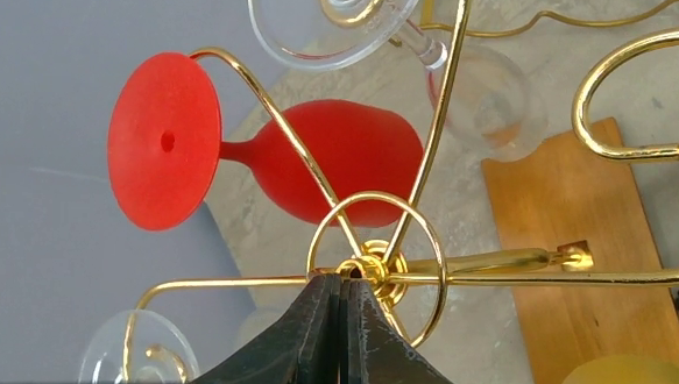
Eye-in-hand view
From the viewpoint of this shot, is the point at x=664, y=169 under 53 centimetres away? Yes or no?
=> yes
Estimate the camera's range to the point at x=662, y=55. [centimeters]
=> 40.1 centimetres
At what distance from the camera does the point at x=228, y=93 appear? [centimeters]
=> 64.0 centimetres
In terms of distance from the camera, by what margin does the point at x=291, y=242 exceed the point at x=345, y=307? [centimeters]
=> 50.2 centimetres
